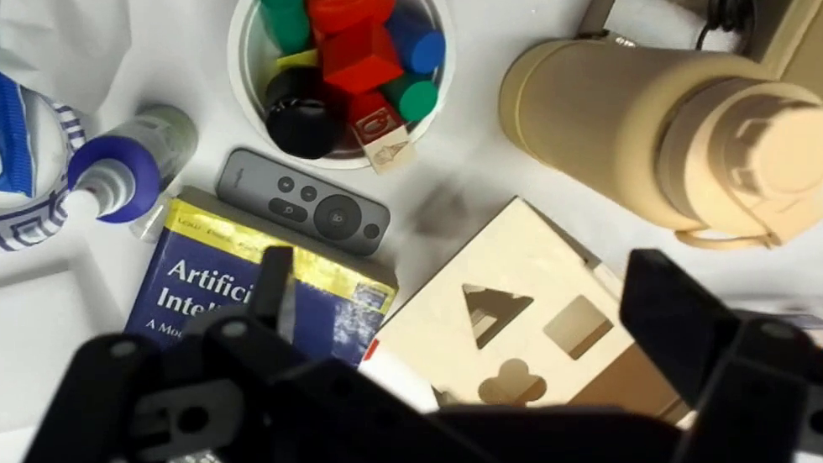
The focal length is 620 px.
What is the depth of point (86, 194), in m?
0.315
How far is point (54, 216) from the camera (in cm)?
45.6
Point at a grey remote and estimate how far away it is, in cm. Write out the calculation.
Pixel: (303, 203)
Endpoints: (222, 169), (382, 236)
Apparent span = sqrt((382 - 222)^2 + (236 - 169)^2) = 173 px
Physical span: about 14.0 cm
Depth = focal length * physical span / apparent span = 620 * 14.0 / 173 = 50.2 cm
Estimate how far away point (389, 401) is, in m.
0.089
